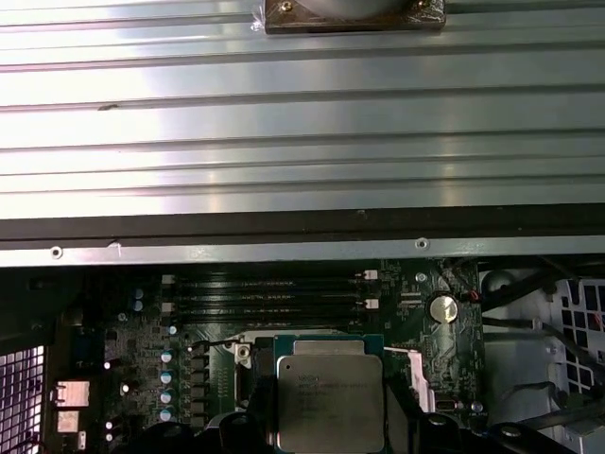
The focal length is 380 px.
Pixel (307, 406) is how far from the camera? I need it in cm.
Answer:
15.0 cm.
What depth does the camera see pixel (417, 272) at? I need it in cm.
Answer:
28.3 cm.
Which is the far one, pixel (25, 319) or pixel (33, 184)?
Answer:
Pixel (33, 184).
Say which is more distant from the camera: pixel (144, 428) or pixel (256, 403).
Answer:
Pixel (144, 428).
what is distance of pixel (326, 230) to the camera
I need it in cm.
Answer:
13.8 cm.
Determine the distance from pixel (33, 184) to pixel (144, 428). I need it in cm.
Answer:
22.9 cm.
